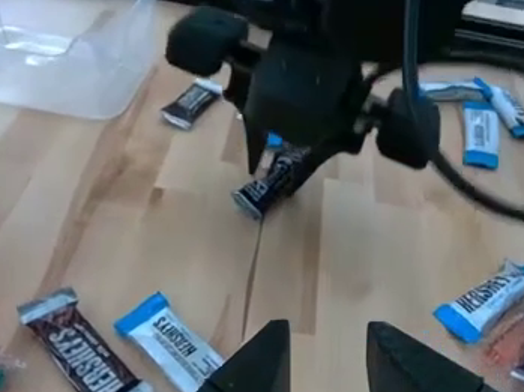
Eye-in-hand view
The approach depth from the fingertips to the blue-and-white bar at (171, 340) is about 0.148 m.
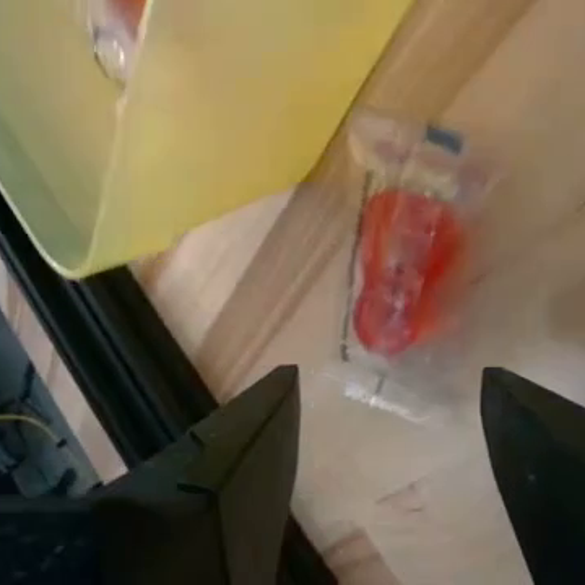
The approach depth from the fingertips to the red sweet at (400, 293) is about 0.027 m.
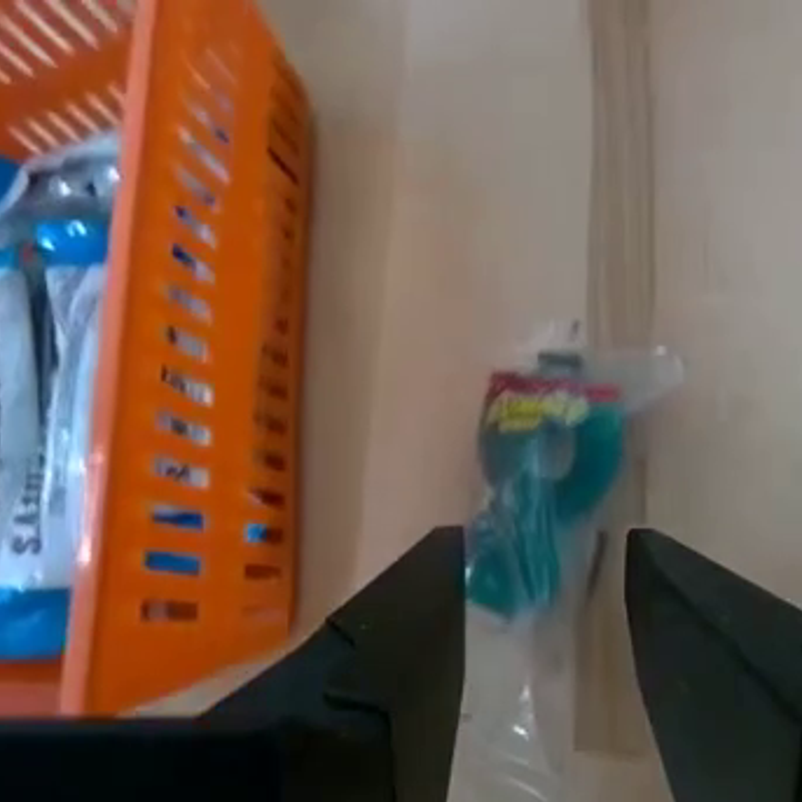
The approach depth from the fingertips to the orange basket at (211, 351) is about 0.029 m.
